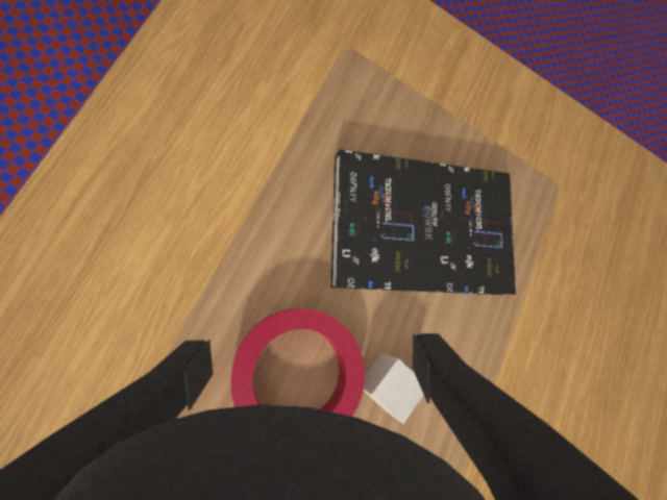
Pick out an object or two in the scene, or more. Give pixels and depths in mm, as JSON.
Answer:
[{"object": "book", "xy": [420, 226], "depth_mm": 339}, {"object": "block", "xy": [393, 386], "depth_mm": 292}]

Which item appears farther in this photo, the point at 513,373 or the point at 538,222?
the point at 538,222

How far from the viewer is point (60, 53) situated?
926mm

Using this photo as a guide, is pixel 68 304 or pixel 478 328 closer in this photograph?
pixel 68 304

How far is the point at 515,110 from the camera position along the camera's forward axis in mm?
413

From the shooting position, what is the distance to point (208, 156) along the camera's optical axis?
1.038 feet

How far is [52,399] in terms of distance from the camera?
0.263 m

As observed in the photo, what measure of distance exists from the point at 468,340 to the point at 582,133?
0.970 ft

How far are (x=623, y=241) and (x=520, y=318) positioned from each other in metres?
0.179

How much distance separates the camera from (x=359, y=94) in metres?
0.363

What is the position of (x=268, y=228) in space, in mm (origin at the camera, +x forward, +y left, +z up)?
(321, 58, 19)

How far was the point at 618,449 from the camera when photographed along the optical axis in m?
0.382

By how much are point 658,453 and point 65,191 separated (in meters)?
0.642

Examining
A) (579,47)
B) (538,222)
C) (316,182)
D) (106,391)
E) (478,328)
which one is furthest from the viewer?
(579,47)

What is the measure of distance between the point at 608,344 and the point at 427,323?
22.3cm

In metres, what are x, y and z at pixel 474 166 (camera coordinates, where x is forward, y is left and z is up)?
(0.387, -0.153, 0.091)

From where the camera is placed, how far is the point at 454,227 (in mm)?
348

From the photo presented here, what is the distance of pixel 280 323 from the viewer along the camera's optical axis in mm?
288
